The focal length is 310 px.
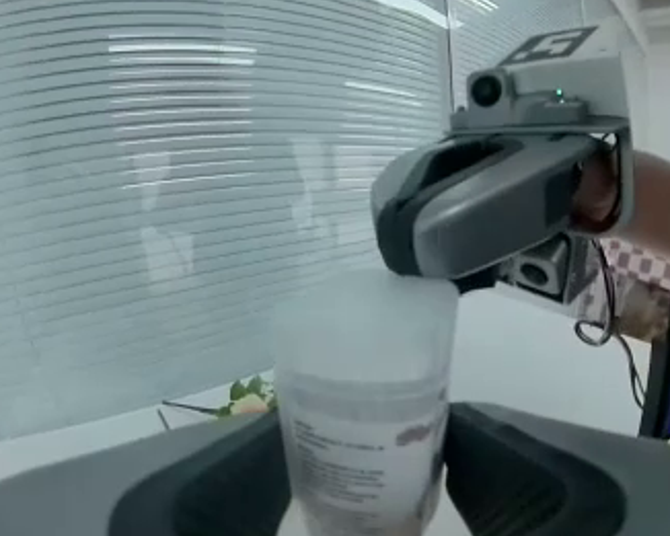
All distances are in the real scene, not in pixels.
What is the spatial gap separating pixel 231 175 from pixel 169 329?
0.937 feet

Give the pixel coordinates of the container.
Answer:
[364,458]

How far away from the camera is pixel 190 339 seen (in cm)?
53.2

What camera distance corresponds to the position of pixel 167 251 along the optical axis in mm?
488

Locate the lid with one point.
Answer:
(373,298)

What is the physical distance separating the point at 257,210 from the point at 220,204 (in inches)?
2.62

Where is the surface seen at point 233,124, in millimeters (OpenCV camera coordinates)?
(-178, -245, 497)

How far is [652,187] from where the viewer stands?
0.12 metres

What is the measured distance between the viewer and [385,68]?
610mm

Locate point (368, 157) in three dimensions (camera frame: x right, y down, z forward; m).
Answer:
(0.070, -0.239, 0.640)

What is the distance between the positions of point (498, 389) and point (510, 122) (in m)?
0.51

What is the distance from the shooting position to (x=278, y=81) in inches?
20.28

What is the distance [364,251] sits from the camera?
0.68 metres

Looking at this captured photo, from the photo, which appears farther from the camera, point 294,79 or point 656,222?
point 294,79

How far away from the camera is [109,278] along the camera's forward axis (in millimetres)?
448

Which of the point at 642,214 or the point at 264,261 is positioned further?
the point at 264,261

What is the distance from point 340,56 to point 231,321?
0.56 meters

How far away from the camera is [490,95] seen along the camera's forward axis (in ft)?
0.45

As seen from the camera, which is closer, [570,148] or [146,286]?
[570,148]
